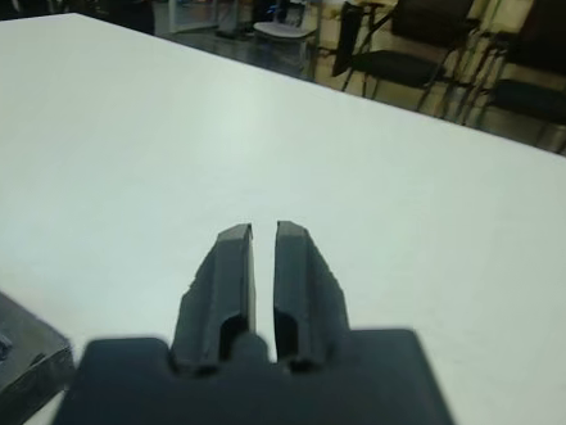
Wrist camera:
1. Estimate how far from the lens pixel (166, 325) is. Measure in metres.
0.210
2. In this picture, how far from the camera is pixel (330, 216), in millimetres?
327
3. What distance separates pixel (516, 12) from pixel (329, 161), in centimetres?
247.3
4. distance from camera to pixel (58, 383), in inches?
6.5
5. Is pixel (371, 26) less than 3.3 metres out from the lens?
yes
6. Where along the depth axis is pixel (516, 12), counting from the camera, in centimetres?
227.3
